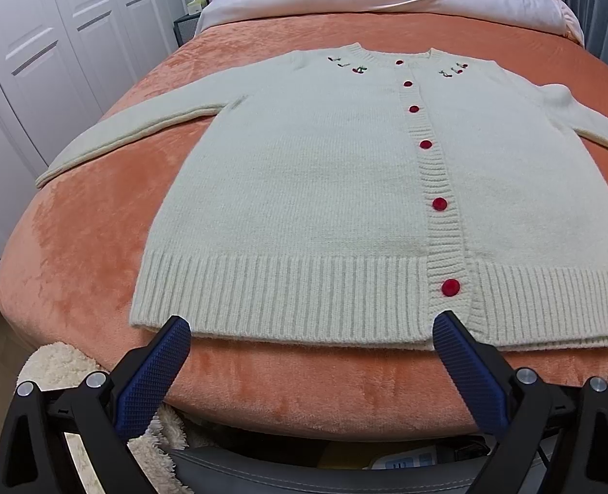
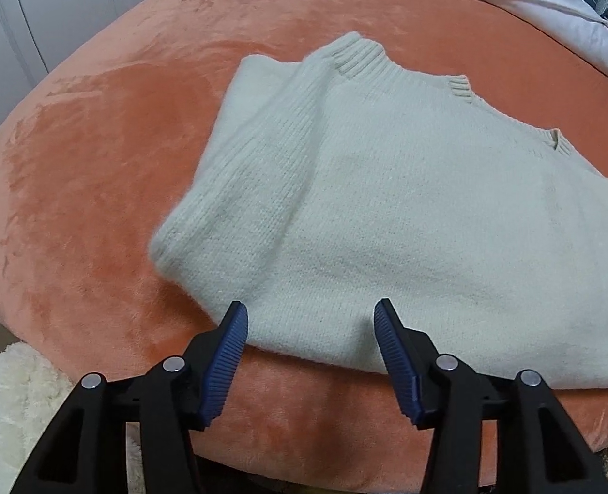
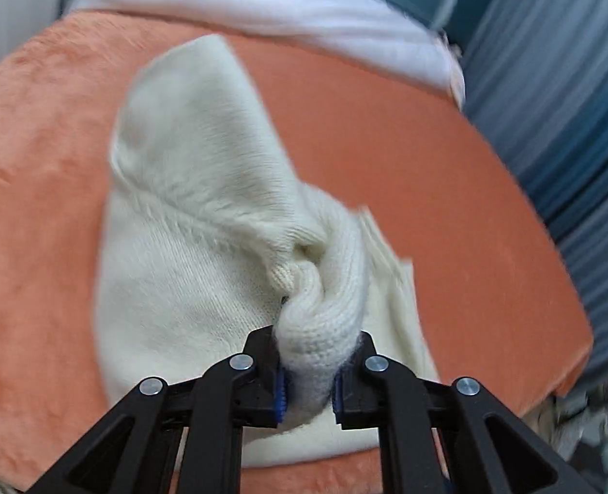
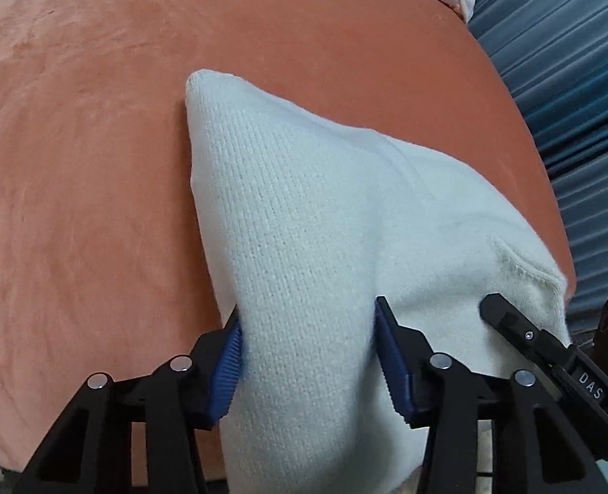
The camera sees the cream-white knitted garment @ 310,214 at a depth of 0.122 metres.
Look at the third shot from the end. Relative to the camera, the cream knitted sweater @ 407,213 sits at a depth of 0.143 metres.
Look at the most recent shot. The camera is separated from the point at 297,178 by 0.127 metres.
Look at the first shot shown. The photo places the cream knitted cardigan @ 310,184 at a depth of 0.228 metres.
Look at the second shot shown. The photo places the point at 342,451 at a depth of 0.123 metres.
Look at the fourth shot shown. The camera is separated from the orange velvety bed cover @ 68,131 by 0.151 metres.
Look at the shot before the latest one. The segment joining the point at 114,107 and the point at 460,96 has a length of 1.455 metres.
